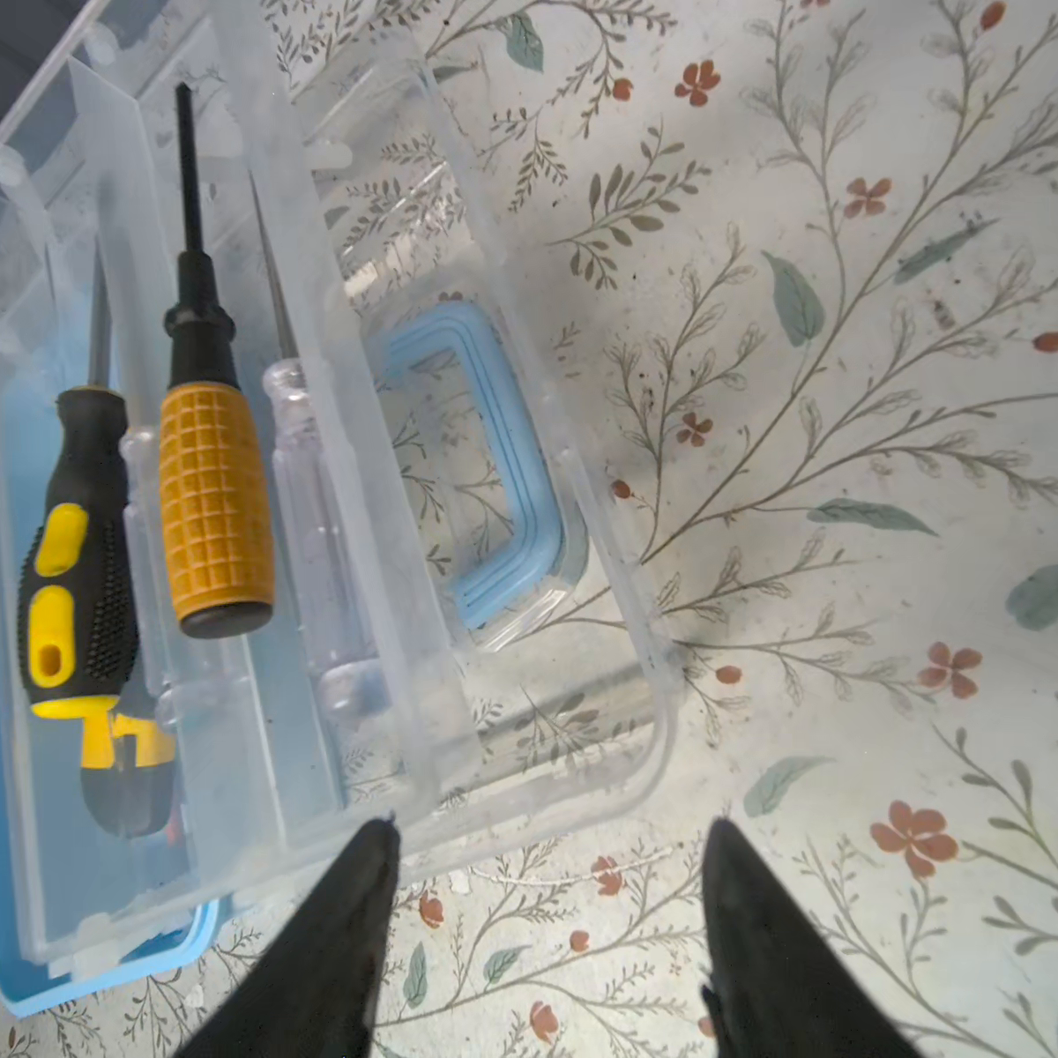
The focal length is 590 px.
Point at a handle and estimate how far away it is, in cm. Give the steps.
Location: (78, 633)
Edges: (66, 391), (80, 718)
Span in pixels = √((80 - 66)² + (718 - 391)²) = 327 px
True span ≈ 9.0 cm
Distance = focal length × true span / span in pixels = 590 × 9.0 / 327 = 16.2 cm
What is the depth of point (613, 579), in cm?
22.0
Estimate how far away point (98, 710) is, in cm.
16.4
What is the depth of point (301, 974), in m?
0.064
